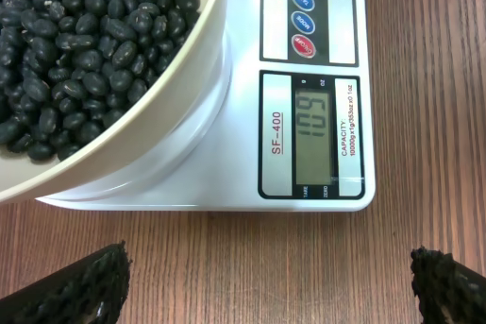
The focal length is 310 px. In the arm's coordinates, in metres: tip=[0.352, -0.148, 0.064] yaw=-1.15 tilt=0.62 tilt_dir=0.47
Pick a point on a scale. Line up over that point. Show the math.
Scale: pixel (268, 149)
Going straight down, the gripper lands at: (280, 237)
Gap right in the picture ≈ -0.006 m
Gap up in the picture ≈ 0.045 m
Picture right, in the arm's axes = (cos(yaw), sin(yaw)) = (cos(-1.15), sin(-1.15)) = (0.408, -0.913)
Picture up, in the arm's axes = (-sin(yaw), cos(yaw)) = (0.913, 0.408)
Move = gap right * picture right + gap up * picture up = -0.006 * (0.408, -0.913) + 0.045 * (0.913, 0.408) = (0.039, 0.024) m
Target = tip + move = (0.352, -0.148) + (0.039, 0.024) = (0.391, -0.124) m
Distance to move = sqrt(0.039^2 + 0.024^2) = 0.046 m
Lined up before the move (within 0.02 m)? 0.046 >= 0.02, so no
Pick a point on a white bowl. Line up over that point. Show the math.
White bowl: pixel (114, 153)
Going straight down, the gripper lands at: (280, 237)
Gap right in the picture ≈ -0.042 m
Gap up in the picture ≈ 0.031 m
Picture right, in the arm's axes = (cos(yaw), sin(yaw)) = (cos(-1.15), sin(-1.15)) = (0.408, -0.913)
Picture up, in the arm's axes = (-sin(yaw), cos(yaw)) = (0.913, 0.408)
Move = gap right * picture right + gap up * picture up = -0.042 * (0.408, -0.913) + 0.031 * (0.913, 0.408) = (0.011, 0.051) m
Target = tip + move = (0.352, -0.148) + (0.011, 0.051) = (0.363, -0.097) m
Distance to move = sqrt(0.011^2 + 0.051^2) = 0.052 m
Lined up before the move (within 0.02 m)? 0.052 >= 0.02, so no
